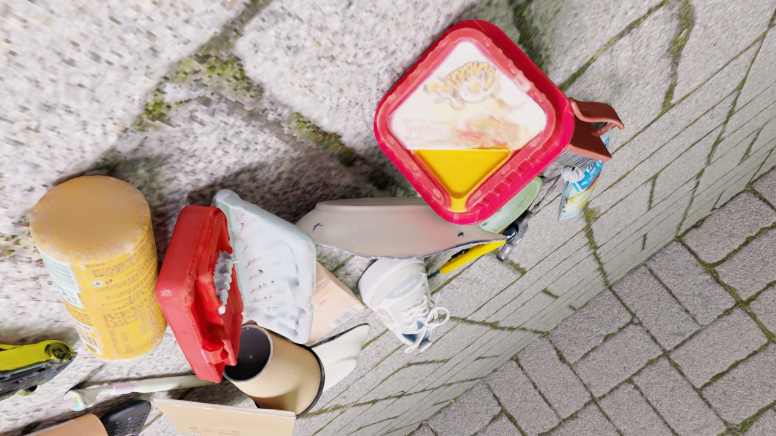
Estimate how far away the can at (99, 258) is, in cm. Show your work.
Edge pixels: (69, 179), (152, 349)
True size ≈ 11.9 cm
Size in pixels = √((152 - 69)² + (349 - 179)²) = 189 px
Focal length ≈ 560 px
Depth = focal length × true size / size in pixels = 560 × 11.9 / 189 = 35.3 cm
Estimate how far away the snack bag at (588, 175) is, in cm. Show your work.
Edge pixels: (602, 134), (569, 218)
True size ≈ 11.9 cm
Size in pixels = √((602 - 569)² + (218 - 134)²) = 90 px
Depth = focal length × true size / size in pixels = 560 × 11.9 / 90 = 74.0 cm
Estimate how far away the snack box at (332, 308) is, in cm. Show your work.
Edge pixels: (319, 262), (313, 343)
True size ≈ 9.0 cm
Size in pixels = √((319 - 313)² + (343 - 262)²) = 81 px
Depth = focal length × true size / size in pixels = 560 × 9.0 / 81 = 62.2 cm
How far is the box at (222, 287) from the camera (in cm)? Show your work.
Edge pixels: (218, 191), (218, 382)
True size ≈ 15.0 cm
Size in pixels = 382 - 191 = 191 px
Depth = focal length × true size / size in pixels = 560 × 15.0 / 191 = 44.0 cm
